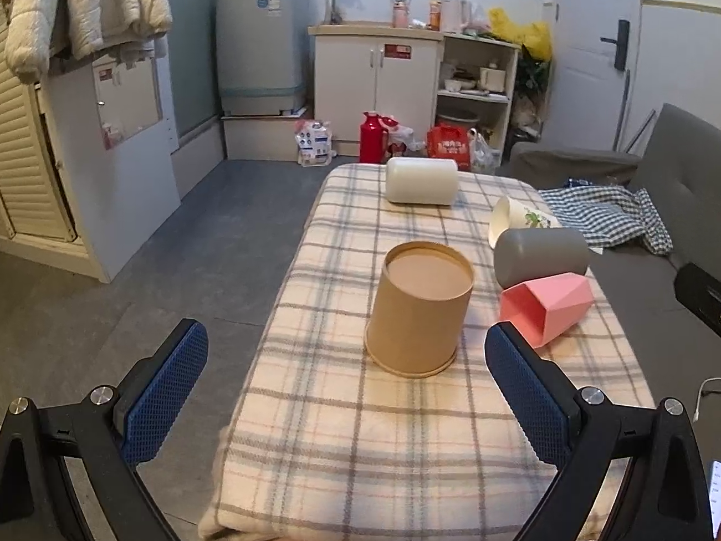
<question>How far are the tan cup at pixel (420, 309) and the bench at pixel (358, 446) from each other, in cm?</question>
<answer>11.2 cm</answer>
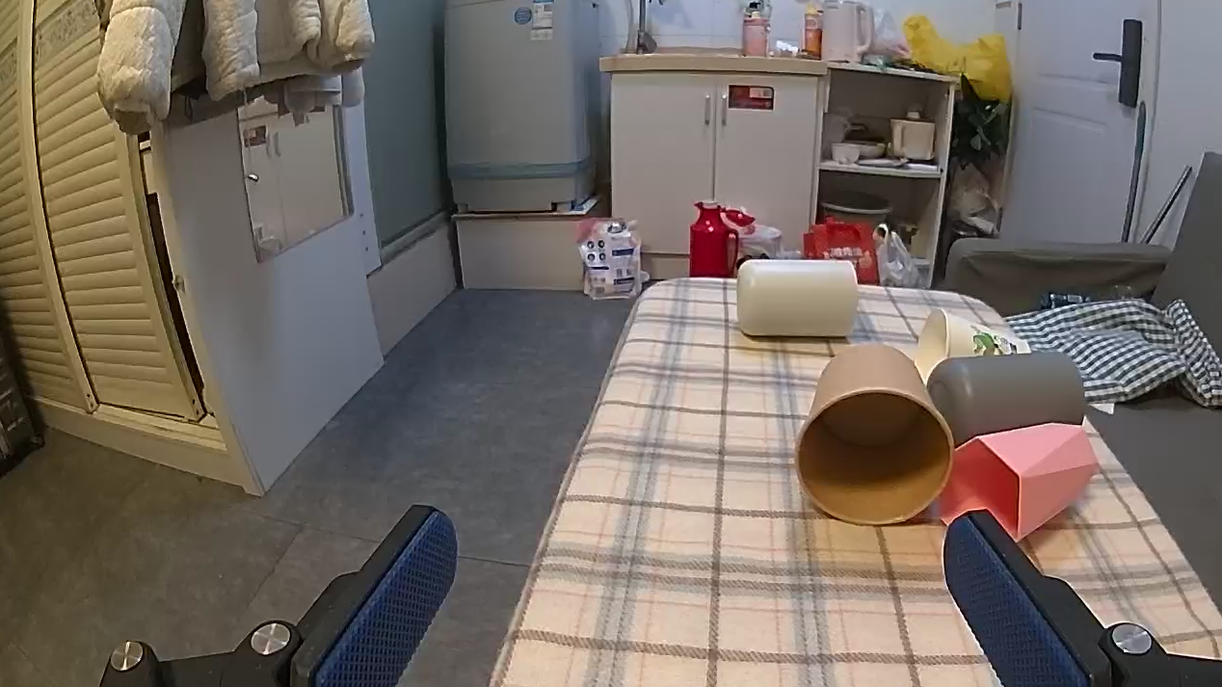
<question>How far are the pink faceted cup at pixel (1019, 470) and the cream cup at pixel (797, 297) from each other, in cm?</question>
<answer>27.4 cm</answer>
